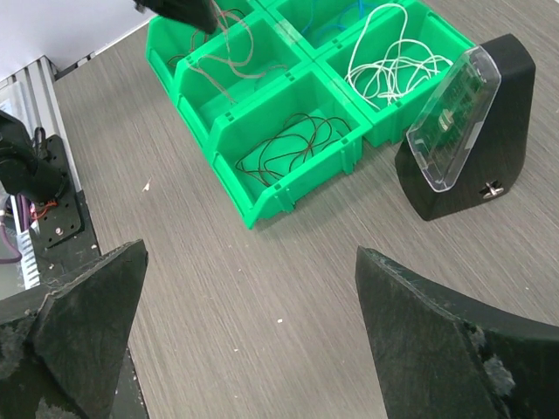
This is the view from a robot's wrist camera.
What is the distance between the camera and point (140, 211)? -> About 53.7 cm.
What depth does the camera see point (420, 257) at? -> About 43.5 cm.
Need the farther of point (296, 297) and point (453, 89) from the camera. -> Point (296, 297).
What's the z-distance of point (555, 140) from the camera? -> About 44.8 cm.
Could you estimate how far point (9, 119) is from the camera? -> About 48.5 cm.
Could you estimate how far point (38, 174) is from the camera? -> About 51.9 cm.
What's the spatial distance between point (38, 174) and point (9, 119)? -> About 8.2 cm.
